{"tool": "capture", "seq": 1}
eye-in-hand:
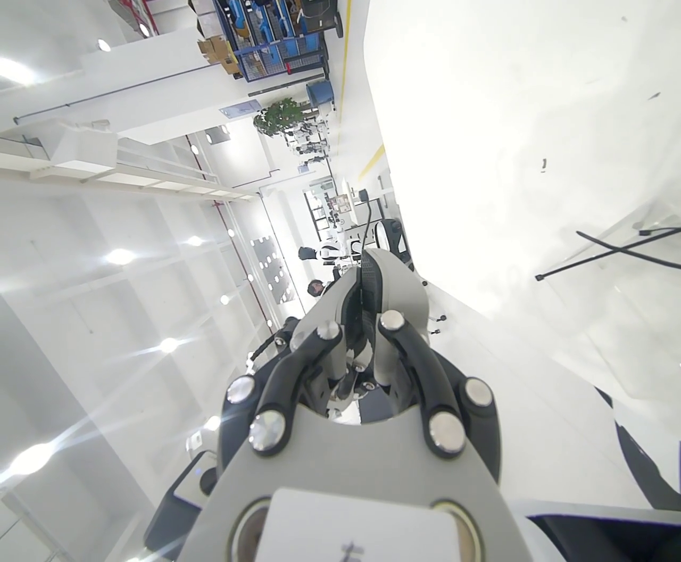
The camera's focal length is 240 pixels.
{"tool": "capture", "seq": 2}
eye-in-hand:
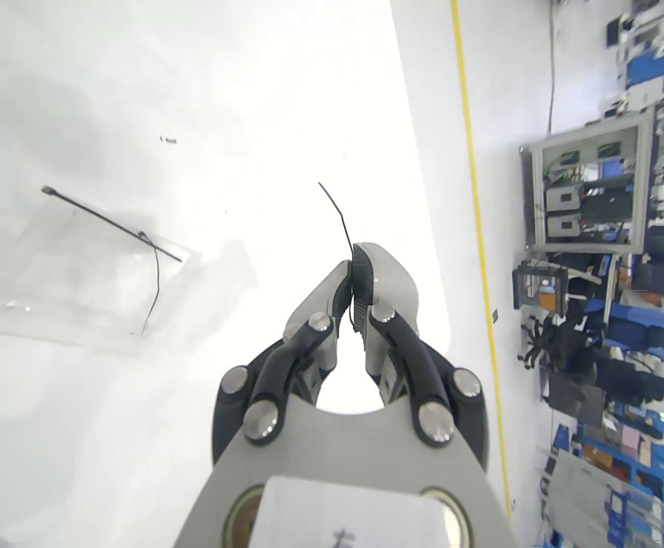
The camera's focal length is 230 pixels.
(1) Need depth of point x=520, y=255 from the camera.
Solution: Along the camera's viewing axis, point x=520, y=255 is 2.67 metres out.
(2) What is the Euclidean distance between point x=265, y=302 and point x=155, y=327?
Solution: Taking depth into account, point x=265, y=302 and point x=155, y=327 are 0.10 metres apart.
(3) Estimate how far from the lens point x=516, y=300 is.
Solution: Looking through the camera, point x=516, y=300 is about 2.62 metres away.
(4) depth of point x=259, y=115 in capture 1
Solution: Measured from the camera, point x=259, y=115 in capture 1 is 5.05 metres away.
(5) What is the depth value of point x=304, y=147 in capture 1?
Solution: The camera is separated from point x=304, y=147 in capture 1 by 6.09 metres.
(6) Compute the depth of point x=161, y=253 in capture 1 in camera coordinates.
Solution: From where the picture was taken, point x=161, y=253 in capture 1 is about 4.71 metres away.
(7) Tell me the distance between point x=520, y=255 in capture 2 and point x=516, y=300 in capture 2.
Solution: Measured in 3D, the distance from point x=520, y=255 in capture 2 to point x=516, y=300 in capture 2 is 0.52 metres.
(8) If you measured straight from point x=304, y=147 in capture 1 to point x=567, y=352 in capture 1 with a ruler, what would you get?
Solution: In the real scene, point x=304, y=147 in capture 1 and point x=567, y=352 in capture 1 are separated by 6.82 metres, point to point.
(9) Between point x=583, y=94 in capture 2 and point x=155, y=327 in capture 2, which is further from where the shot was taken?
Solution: Measured from the camera, the farther of point x=155, y=327 in capture 2 and point x=583, y=94 in capture 2 is point x=583, y=94 in capture 2.
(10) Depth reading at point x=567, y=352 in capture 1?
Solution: Point x=567, y=352 in capture 1 lies at roughly 0.24 metres from the camera.
